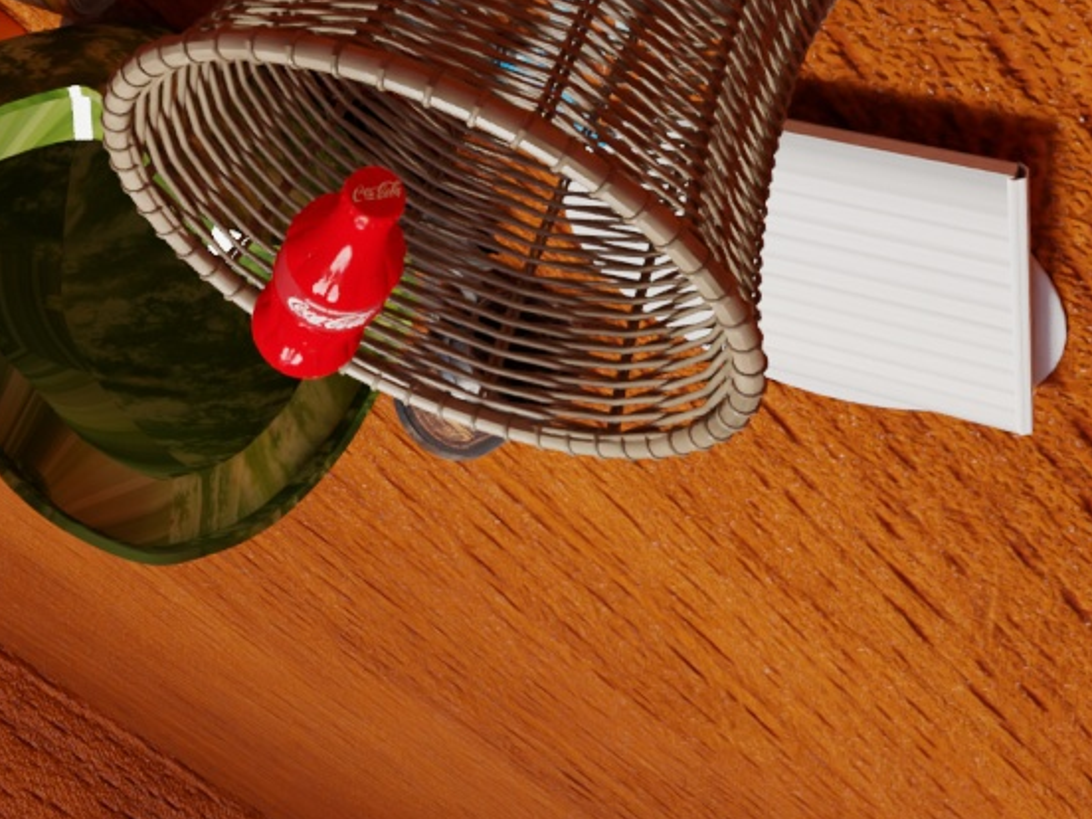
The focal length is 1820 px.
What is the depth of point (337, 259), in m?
0.525
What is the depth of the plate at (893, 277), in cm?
86.0
